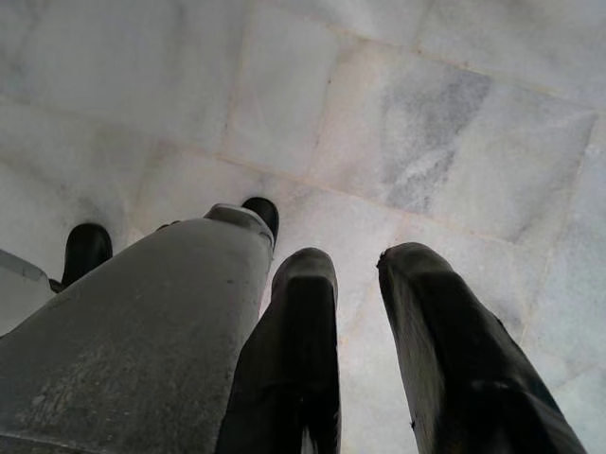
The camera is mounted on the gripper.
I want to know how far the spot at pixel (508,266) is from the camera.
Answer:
65.6 cm.
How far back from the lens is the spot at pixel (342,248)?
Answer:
64.8 cm.
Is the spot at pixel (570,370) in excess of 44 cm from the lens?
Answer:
Yep.
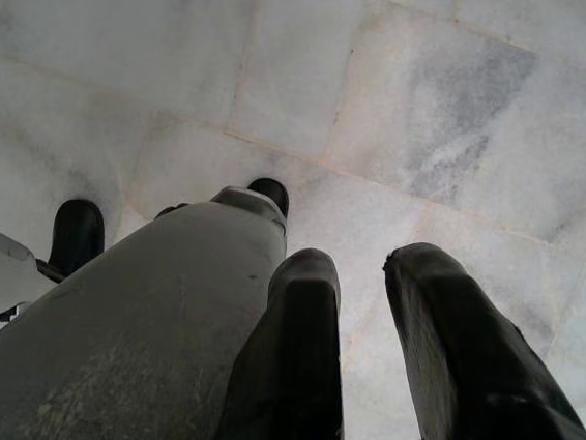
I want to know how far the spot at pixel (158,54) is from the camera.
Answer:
59.3 cm.
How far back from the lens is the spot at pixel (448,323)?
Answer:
6.6 cm.
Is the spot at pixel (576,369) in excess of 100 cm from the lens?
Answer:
Nope.
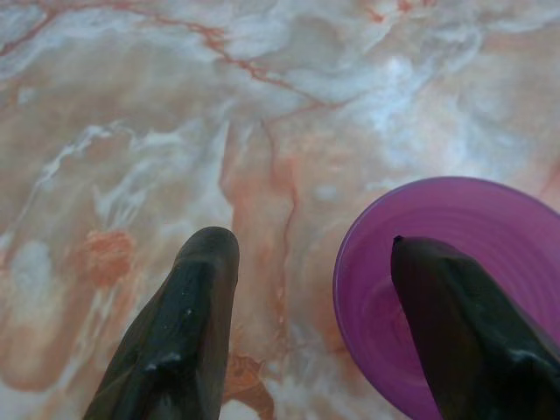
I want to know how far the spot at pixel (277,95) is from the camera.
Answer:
25.7 cm.
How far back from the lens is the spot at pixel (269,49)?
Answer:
28.0 cm.
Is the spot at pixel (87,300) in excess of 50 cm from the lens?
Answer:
Nope.
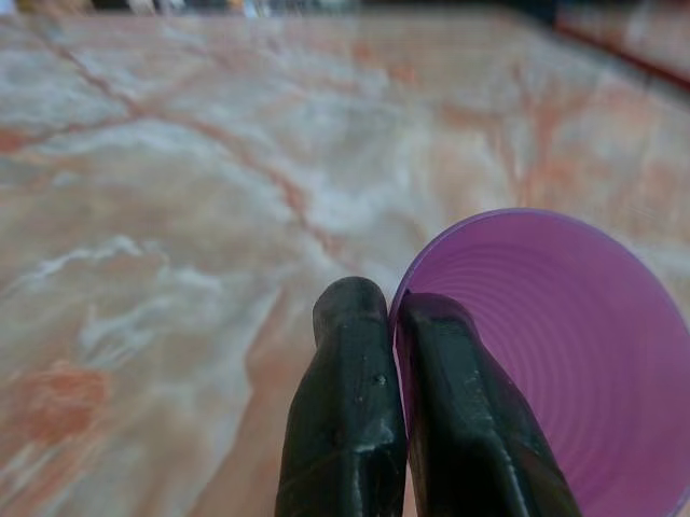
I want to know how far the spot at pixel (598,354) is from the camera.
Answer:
11.8 cm.
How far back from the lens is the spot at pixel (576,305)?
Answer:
12.3 cm.
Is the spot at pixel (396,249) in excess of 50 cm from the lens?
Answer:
Nope.
